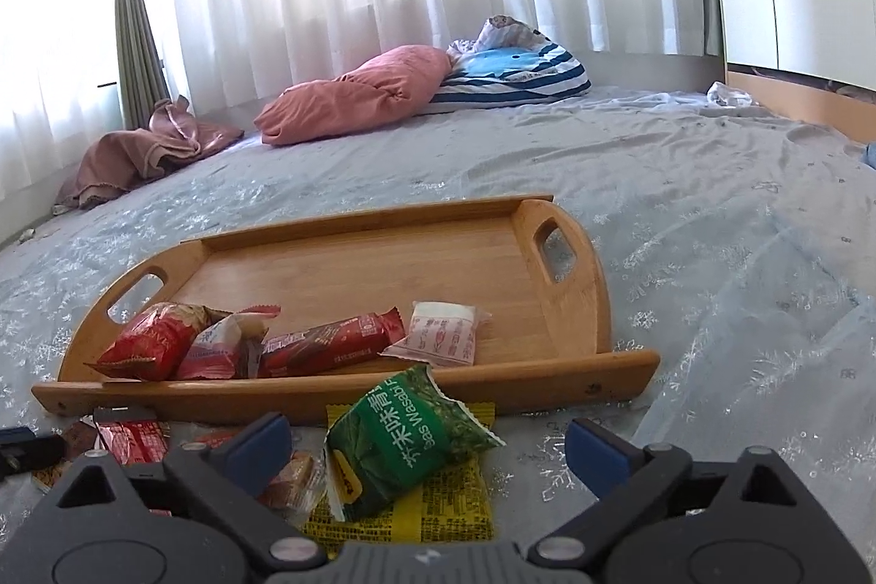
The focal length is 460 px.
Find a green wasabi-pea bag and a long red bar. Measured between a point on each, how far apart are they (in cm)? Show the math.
Green wasabi-pea bag: pixel (410, 438), depth ≈ 15.1 cm
Long red bar: pixel (329, 345), depth ≈ 23.3 cm
Offset in the image plane ≈ 5.2 cm
Depth offset = 23.3 − 15.1 = 8.2 cm
Straight-line distance = √(offset in the image plane² + depth offset²) = √(5.2² + 8.2²) = 9.7 cm
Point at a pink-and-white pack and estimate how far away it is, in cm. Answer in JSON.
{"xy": [214, 345], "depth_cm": 23.1}
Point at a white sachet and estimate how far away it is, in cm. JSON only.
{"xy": [443, 338], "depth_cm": 22.7}
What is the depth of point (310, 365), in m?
0.230
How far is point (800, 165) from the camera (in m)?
0.493
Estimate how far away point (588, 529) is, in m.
0.060
